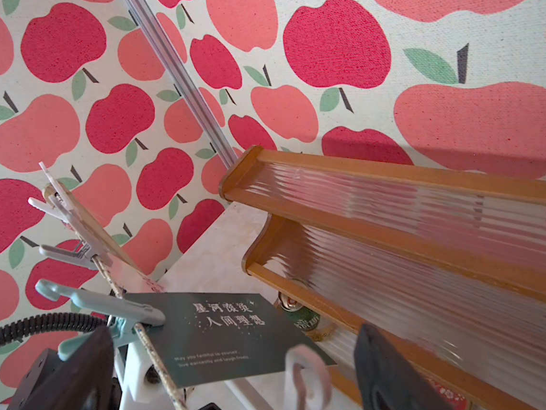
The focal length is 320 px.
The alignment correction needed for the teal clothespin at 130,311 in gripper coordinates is 63 millimetres to the left and 79 millimetres down.
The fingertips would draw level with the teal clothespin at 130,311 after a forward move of 76 millimetres.
